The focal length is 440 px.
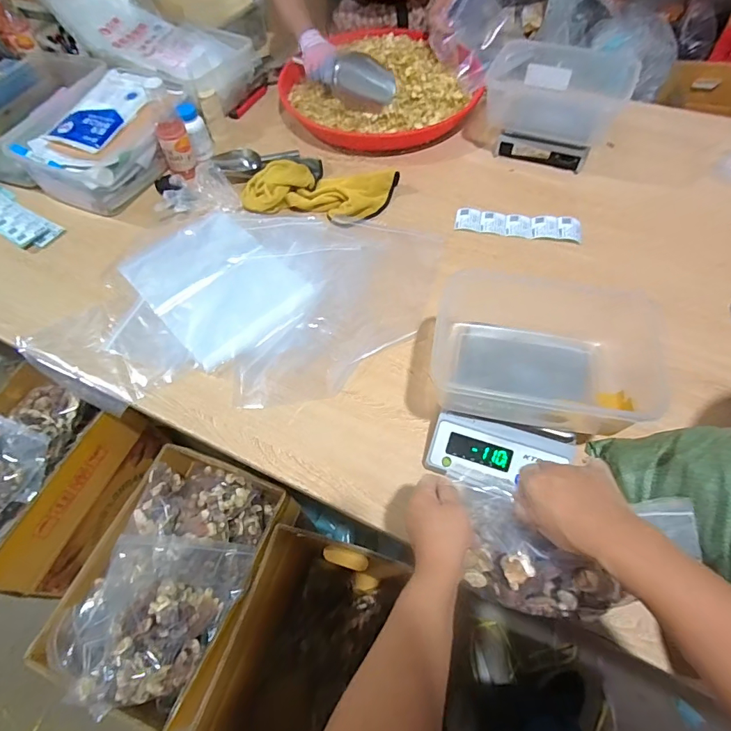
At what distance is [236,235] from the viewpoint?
0.925 metres

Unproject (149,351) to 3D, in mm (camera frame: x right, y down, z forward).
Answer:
(-390, -26, 790)

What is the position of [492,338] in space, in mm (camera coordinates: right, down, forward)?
(199, -42, 687)

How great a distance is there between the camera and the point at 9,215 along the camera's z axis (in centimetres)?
100.1

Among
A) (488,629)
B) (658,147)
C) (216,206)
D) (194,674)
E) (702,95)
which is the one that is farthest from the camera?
(702,95)

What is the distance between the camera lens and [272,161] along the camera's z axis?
100.3 cm

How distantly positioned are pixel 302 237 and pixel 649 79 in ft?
6.880

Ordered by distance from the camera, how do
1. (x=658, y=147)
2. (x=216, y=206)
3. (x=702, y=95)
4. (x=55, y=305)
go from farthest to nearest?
(x=702, y=95) > (x=658, y=147) > (x=216, y=206) > (x=55, y=305)

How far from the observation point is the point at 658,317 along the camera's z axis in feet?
2.451

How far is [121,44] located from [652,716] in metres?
2.152

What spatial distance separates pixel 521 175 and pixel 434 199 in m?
0.214

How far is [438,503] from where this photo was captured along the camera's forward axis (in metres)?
0.462

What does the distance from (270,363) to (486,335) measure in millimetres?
364

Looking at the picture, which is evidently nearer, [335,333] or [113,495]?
[335,333]

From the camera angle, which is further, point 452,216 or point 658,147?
point 658,147

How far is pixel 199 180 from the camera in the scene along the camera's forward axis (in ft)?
3.182

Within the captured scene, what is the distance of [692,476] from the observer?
506mm

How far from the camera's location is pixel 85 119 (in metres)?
1.026

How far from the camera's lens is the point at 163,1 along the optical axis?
48.73 inches

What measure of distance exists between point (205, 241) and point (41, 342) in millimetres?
361

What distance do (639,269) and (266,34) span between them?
1.328 m

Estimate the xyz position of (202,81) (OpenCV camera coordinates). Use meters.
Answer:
(-0.403, -0.705, 1.086)

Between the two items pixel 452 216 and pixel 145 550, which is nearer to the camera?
pixel 145 550
